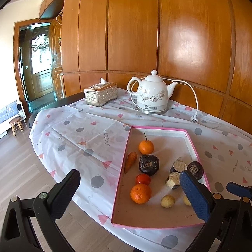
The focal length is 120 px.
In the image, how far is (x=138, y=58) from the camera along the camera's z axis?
61.7 cm

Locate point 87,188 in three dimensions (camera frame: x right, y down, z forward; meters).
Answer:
(-0.087, 0.138, 0.230)

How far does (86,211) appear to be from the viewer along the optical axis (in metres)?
0.201

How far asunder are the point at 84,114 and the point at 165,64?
1.578 feet

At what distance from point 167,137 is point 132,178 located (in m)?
0.195

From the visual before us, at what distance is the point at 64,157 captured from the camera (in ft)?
0.994

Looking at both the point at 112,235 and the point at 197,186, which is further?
the point at 112,235

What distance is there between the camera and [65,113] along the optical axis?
22.27 inches

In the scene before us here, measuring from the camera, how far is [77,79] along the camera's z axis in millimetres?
1054

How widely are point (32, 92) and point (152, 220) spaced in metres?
4.450

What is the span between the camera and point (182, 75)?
1.690ft

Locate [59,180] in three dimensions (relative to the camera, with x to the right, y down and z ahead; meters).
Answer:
(-0.183, 0.143, 0.260)

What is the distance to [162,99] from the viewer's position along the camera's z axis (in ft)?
1.633

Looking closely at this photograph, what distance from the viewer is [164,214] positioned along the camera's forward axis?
0.547 feet

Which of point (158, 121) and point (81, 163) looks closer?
point (81, 163)

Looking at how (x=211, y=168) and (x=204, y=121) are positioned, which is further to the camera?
(x=204, y=121)

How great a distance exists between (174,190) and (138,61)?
2.178 feet
